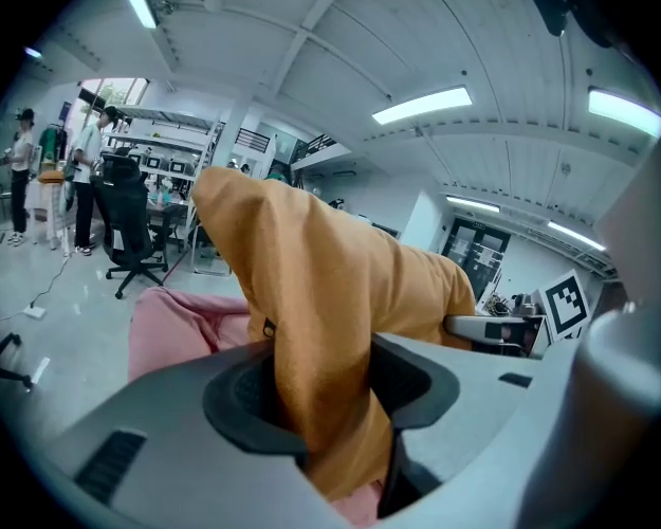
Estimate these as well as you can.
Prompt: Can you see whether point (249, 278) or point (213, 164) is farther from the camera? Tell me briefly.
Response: Between point (249, 278) and point (213, 164), the greater distance from the camera belongs to point (213, 164).

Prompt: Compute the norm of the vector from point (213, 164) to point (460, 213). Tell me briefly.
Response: Point (213, 164) and point (460, 213) are 240.7 inches apart.

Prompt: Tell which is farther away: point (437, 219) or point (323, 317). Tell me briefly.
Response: Given point (437, 219) and point (323, 317), the farther one from the lens is point (437, 219).

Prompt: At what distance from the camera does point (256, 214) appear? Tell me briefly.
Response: The distance from the camera to point (256, 214) is 3.4 inches.

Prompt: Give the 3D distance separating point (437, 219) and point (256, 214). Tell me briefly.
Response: Measured in 3D, the distance from point (437, 219) to point (256, 214) is 192.6 inches.

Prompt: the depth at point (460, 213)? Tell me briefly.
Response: From where the picture was taken, point (460, 213) is about 153.3 inches away.

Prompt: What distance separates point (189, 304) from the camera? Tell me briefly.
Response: The distance from the camera to point (189, 304) is 7.9 inches.

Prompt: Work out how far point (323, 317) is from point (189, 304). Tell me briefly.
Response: Between point (323, 317) and point (189, 304), the distance is 9.6 inches.

